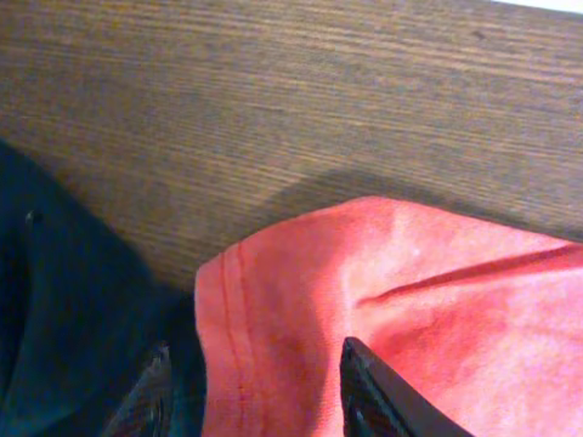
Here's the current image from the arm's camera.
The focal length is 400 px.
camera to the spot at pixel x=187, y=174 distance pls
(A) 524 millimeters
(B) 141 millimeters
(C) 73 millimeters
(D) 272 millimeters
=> (B) 141 millimeters
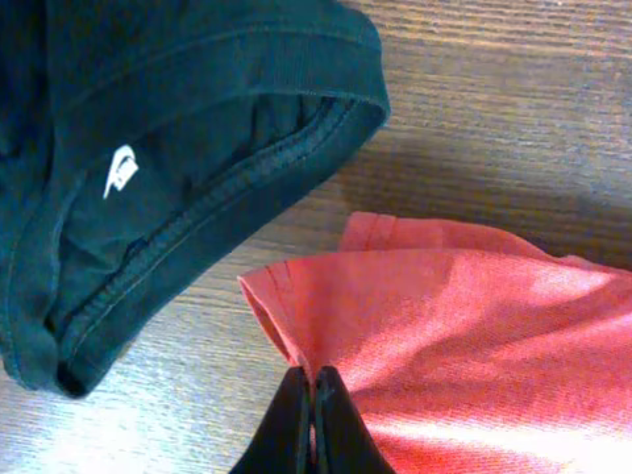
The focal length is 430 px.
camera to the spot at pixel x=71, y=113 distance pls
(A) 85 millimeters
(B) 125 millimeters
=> (B) 125 millimeters
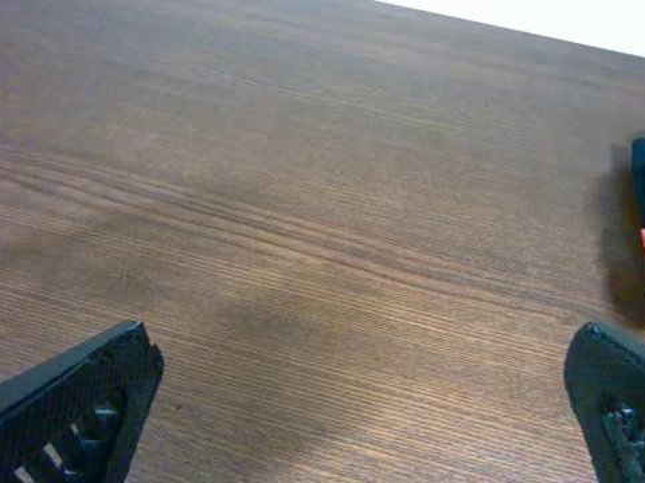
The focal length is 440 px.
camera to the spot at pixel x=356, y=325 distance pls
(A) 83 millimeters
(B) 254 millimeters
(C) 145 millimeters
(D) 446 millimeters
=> (B) 254 millimeters
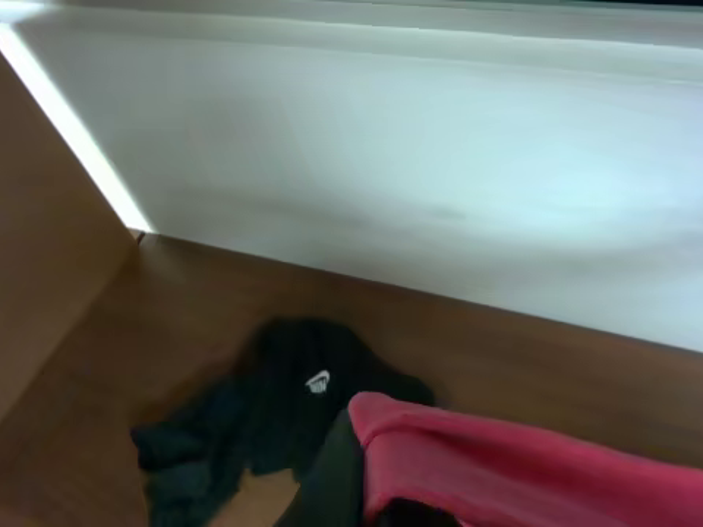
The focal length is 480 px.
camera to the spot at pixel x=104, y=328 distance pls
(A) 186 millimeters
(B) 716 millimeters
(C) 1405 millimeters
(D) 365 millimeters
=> (B) 716 millimeters
